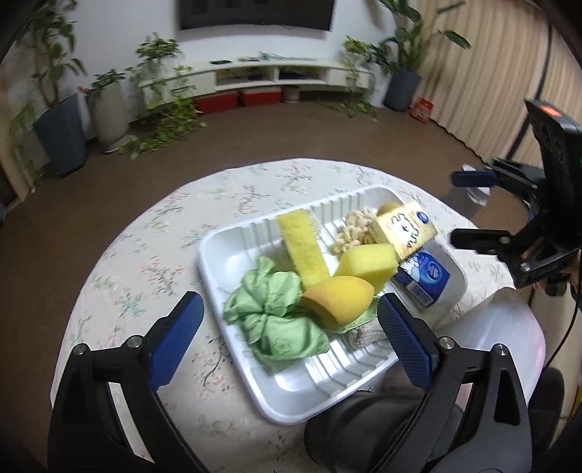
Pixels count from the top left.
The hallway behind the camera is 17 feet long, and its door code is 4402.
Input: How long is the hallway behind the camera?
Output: The hallway is 17 feet long.
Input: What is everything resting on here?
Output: The bin sits on a table covered with a pale, flower-patterned cloth.
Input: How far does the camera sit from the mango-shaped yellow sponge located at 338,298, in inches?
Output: 5.8
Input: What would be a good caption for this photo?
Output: A robot gripper hovers over a bin of colorful odds and ends.
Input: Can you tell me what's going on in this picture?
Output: A robot's dark gripper fingers reach in around a white bin holding a crumpled green cloth, yellow pieces and a few other items, with potted plants in the room behind.
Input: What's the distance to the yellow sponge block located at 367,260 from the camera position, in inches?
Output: 7.1
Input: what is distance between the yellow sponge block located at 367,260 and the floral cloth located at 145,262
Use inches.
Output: 9.3
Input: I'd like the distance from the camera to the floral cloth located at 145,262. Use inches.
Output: 8.8
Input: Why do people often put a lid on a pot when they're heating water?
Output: A lid traps heat and steam, so the water boils sooner.
